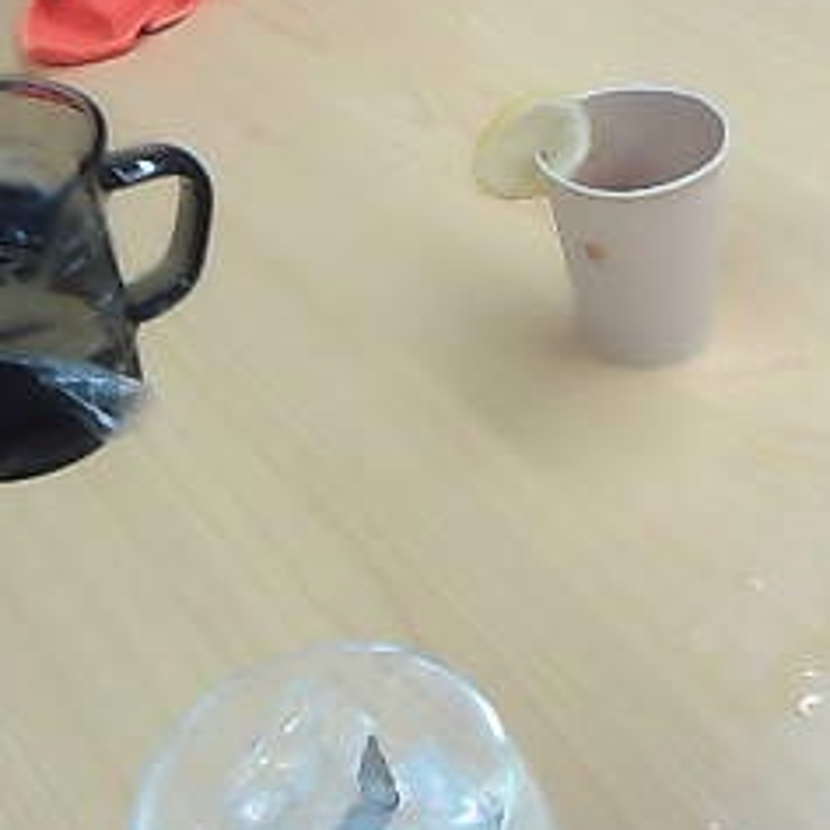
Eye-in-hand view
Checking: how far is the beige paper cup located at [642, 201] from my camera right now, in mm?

570 mm

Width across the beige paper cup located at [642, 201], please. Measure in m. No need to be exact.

0.06 m

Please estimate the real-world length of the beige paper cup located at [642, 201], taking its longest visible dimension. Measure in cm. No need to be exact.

11 cm

